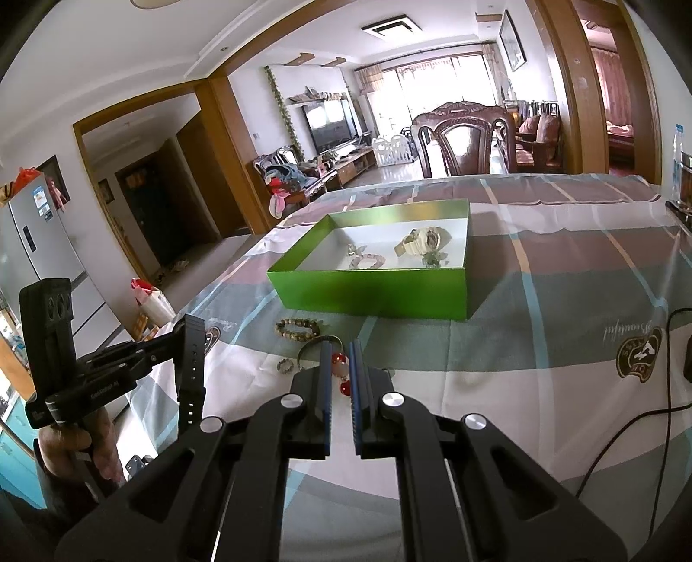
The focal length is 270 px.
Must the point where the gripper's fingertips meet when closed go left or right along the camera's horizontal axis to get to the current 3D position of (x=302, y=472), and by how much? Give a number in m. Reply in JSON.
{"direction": "left", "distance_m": 0.037}

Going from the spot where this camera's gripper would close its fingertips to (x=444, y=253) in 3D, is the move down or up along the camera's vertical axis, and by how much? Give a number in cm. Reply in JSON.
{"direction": "up", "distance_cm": 8.0}

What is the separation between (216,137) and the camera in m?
2.77

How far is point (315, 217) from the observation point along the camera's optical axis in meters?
0.76

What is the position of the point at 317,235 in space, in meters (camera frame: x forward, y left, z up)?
(0.490, 0.046, 0.085)

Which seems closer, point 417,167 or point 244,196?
point 244,196

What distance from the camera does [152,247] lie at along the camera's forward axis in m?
3.75

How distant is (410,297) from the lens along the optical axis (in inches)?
11.58

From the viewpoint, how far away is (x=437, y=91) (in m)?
4.34

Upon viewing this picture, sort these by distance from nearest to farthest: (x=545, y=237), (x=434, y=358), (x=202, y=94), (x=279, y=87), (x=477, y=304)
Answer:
(x=434, y=358), (x=477, y=304), (x=545, y=237), (x=202, y=94), (x=279, y=87)

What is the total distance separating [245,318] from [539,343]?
43.0cm

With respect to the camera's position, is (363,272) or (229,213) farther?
(229,213)

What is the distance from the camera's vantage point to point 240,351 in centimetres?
36.4

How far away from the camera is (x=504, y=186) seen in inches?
21.89

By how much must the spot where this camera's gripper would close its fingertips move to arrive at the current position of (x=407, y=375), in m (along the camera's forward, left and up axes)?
(0.123, -0.065, -0.058)

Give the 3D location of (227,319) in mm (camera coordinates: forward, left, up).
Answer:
(450, 208, -69)

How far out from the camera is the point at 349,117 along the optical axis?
4.85 metres

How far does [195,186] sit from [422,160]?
13.091 ft

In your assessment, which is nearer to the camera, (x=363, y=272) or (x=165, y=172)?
(x=363, y=272)

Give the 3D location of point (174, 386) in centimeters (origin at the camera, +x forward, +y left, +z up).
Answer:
(33.6, 26.6, -16.7)

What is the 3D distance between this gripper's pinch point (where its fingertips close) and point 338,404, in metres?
0.15

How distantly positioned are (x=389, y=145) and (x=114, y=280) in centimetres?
471.1

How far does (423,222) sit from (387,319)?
20.2 centimetres

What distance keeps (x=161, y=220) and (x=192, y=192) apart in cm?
85.1

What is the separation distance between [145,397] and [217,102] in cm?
343.3

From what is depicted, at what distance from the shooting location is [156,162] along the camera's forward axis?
3582 millimetres

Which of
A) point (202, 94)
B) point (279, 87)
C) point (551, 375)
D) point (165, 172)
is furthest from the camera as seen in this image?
point (165, 172)
